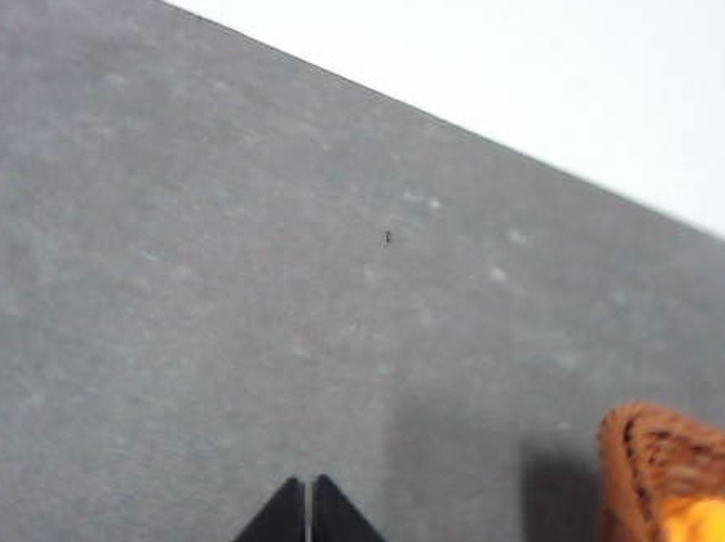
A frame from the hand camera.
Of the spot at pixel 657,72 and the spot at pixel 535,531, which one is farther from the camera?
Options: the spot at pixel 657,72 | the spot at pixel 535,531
the spot at pixel 657,72

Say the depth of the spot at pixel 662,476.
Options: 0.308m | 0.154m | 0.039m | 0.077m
0.308m

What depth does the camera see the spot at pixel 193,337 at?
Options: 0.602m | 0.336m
0.336m

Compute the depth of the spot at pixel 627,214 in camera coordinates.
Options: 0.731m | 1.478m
0.731m

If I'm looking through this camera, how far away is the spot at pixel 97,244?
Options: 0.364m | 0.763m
0.364m

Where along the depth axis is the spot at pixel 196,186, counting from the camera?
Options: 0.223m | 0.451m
0.451m

